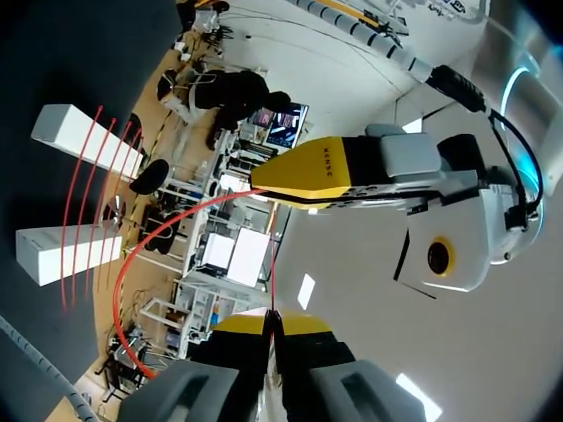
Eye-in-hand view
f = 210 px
Guess how far the spot at (163, 242) is from the lens. Report lengths in cm. 131 cm.
how much behind the spot at (393, 287) is the spot at (188, 324)
Report lengths in cm. 94 cm.
How far would I have to move to get from the spot at (354, 310) to the spot at (188, 324) in a straight line? Report lengths in cm. 241 cm.
